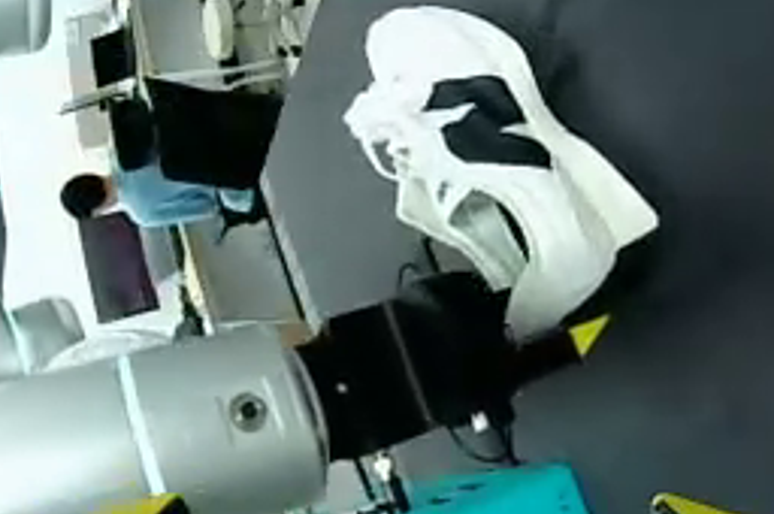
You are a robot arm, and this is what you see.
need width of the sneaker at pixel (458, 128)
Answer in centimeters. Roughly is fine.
Maybe 12 cm.
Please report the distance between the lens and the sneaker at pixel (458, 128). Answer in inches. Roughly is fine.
About 16 in from the camera.
